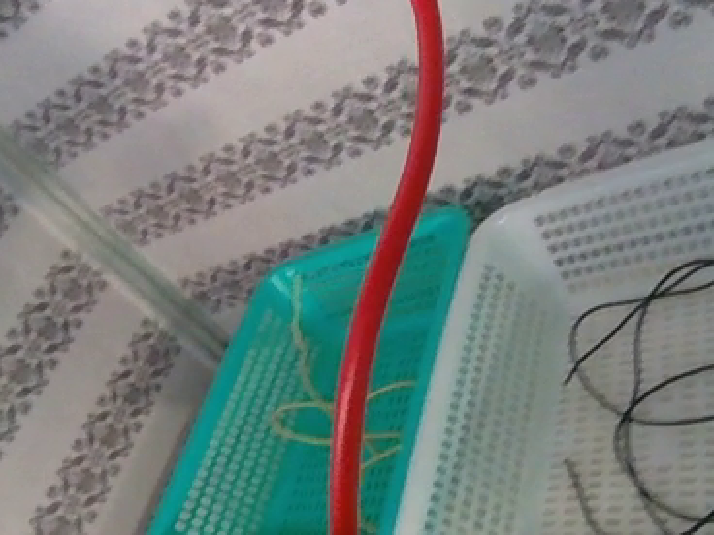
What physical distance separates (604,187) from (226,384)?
0.390 metres

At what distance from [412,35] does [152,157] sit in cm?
32.8

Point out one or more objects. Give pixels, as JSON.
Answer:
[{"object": "red cable", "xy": [416, 185]}]

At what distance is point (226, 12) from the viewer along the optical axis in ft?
2.149

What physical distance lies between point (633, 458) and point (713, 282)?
158 millimetres

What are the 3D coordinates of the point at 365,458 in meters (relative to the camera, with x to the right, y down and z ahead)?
(0.008, 0.177, 0.698)

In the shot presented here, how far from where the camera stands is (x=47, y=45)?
73.0cm

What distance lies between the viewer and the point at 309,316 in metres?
0.823

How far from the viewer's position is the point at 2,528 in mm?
763

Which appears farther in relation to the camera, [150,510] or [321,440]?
[150,510]

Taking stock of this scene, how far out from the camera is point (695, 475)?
1.628ft

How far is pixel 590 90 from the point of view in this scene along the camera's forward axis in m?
0.615

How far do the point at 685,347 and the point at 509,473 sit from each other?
161 millimetres

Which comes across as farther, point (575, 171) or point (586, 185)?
point (575, 171)

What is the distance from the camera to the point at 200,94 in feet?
2.386

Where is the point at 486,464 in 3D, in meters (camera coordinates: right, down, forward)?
(0.093, 0.142, 0.546)

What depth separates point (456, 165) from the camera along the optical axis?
2.330 ft

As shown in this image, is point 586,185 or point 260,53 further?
point 260,53
